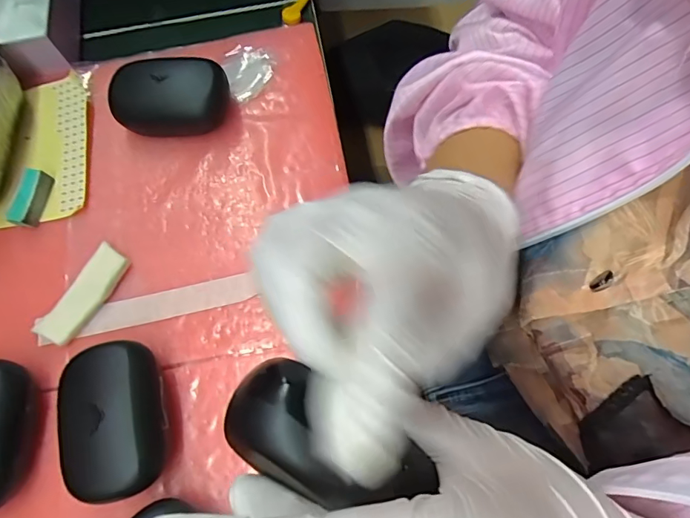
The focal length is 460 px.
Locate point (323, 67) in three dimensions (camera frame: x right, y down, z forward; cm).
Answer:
(-1.7, -15.6, 37.4)

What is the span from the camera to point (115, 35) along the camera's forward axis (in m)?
0.400

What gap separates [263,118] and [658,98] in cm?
26.0

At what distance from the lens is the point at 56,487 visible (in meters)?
0.272

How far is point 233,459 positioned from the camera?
275 millimetres

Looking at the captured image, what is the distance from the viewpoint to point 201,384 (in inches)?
11.33

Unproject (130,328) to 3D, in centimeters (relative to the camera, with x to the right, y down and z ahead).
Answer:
(-14.2, 4.6, 30.3)

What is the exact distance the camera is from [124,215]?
1.077 ft

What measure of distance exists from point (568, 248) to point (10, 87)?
0.393m

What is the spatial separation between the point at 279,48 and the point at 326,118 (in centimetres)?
7.6

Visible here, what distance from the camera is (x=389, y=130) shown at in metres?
0.299

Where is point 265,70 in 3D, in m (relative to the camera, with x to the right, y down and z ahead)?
(-0.063, -0.150, 0.363)

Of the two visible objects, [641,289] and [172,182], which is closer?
[641,289]

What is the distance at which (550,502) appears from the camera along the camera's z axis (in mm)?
135

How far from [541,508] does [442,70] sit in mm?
227

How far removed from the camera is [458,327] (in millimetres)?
160

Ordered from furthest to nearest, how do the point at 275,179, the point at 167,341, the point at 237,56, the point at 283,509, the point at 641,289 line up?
the point at 237,56 → the point at 275,179 → the point at 167,341 → the point at 641,289 → the point at 283,509

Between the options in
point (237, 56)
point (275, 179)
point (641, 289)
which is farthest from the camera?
point (237, 56)

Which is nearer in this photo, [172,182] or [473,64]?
[473,64]

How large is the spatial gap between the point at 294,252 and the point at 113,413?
0.565 ft

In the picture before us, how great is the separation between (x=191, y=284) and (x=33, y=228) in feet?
0.406

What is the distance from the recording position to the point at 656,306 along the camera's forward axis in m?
0.181
